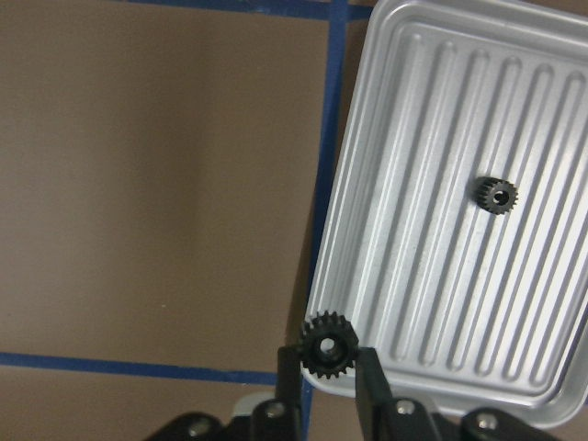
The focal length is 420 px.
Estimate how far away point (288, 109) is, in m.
0.256
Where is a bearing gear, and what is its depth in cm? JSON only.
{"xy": [327, 344], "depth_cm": 16.0}
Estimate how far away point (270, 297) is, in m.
0.282
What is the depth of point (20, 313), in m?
0.283
